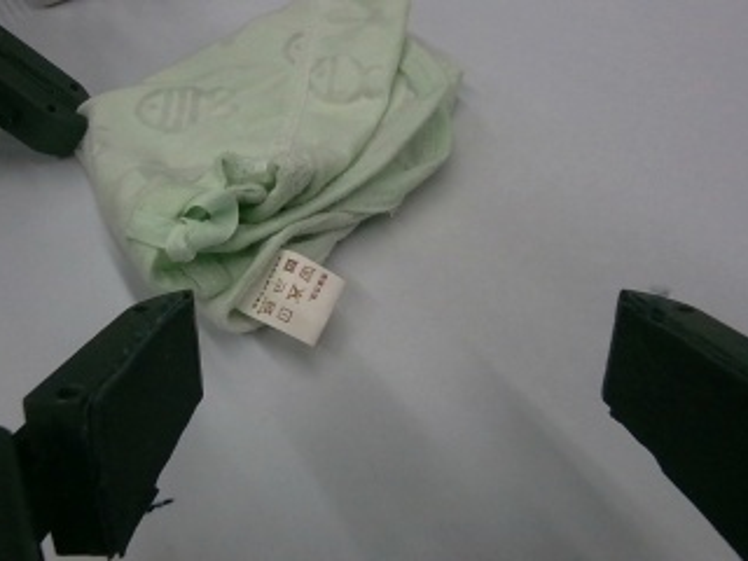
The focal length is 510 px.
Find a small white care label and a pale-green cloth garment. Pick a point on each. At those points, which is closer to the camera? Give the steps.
Small white care label: at (291, 302), depth: about 14.6 cm
Pale-green cloth garment: at (272, 143), depth: about 16.7 cm
Compare the depths: 14.6 < 16.7
Closer to the camera: small white care label
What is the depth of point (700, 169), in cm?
16.9
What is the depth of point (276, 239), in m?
0.153
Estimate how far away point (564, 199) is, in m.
0.165
